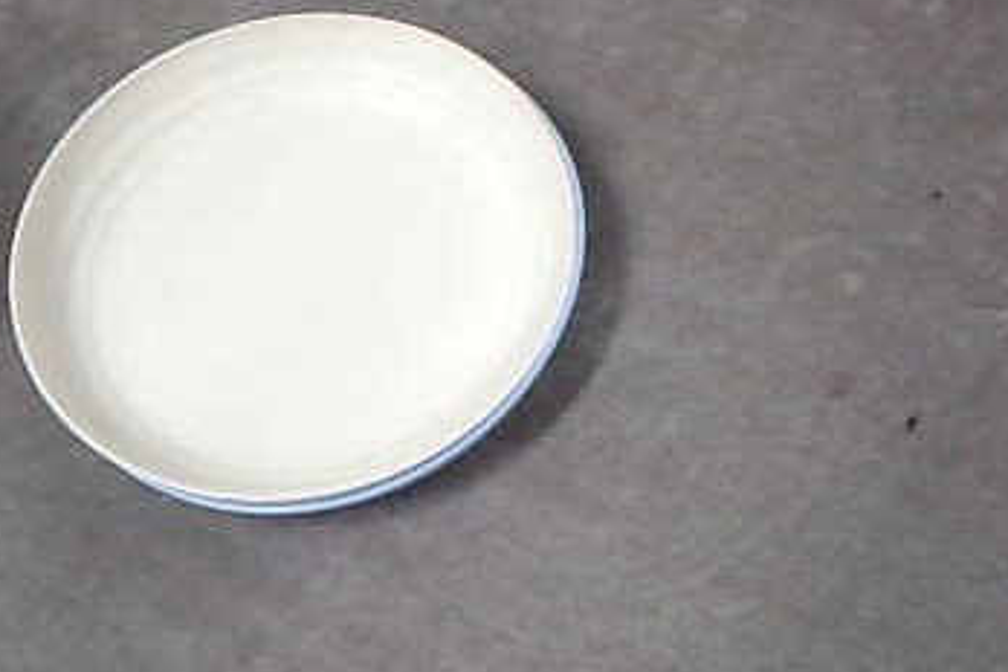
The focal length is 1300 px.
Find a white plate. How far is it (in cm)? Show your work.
Position in the image: (299, 244)
Opposite edges: (105, 453), (490, 68)
Apparent size = √((490 - 105)² + (453 - 68)²) = 544 px
Physical size ≈ 19.7 cm
Depth = focal length · physical size / apparent size = 1300 · 19.7 / 544 = 47.1 cm
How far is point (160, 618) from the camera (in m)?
0.452
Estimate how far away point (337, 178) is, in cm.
49.5
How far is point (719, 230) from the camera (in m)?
0.459
